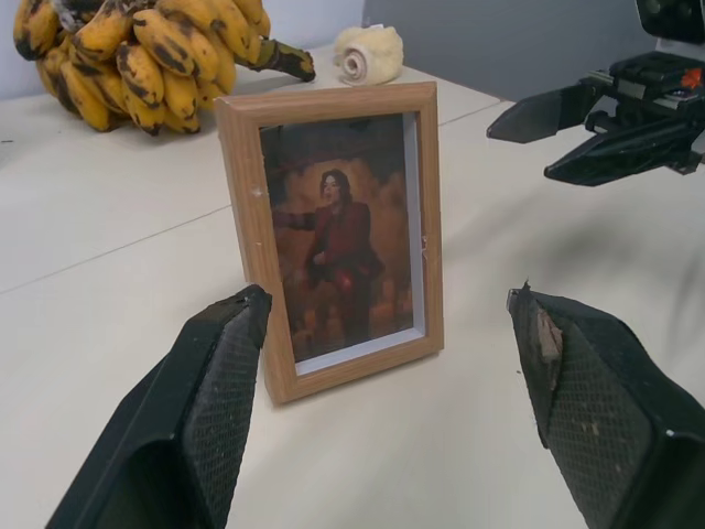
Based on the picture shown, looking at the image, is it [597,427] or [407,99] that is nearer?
[597,427]

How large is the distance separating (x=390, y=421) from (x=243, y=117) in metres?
0.17

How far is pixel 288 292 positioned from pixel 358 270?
4.2 centimetres

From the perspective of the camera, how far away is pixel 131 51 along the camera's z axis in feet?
1.41

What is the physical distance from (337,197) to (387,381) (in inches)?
4.56

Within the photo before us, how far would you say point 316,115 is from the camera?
20.6cm

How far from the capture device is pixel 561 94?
0.871 ft

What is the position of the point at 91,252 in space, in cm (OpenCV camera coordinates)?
(-20.4, -1.1, 34.1)

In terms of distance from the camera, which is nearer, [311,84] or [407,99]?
[407,99]

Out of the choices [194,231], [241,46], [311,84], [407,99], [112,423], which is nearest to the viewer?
[112,423]

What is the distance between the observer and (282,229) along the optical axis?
0.711 ft

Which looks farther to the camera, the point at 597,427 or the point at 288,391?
the point at 288,391

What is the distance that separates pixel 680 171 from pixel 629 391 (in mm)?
231

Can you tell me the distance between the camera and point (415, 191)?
0.787ft

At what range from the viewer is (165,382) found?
65 mm

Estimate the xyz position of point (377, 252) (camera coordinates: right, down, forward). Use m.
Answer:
(0.014, -0.008, 0.245)

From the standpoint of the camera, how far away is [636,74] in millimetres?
245

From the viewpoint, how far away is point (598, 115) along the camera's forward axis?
0.27m

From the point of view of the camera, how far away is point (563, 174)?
0.709ft

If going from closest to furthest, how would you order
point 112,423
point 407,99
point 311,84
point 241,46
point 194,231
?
1. point 112,423
2. point 407,99
3. point 194,231
4. point 241,46
5. point 311,84

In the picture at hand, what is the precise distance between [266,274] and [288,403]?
8.2cm

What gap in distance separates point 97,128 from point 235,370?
528 mm

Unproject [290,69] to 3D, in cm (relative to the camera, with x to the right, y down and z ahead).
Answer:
(-9.1, -29.0, 64.3)
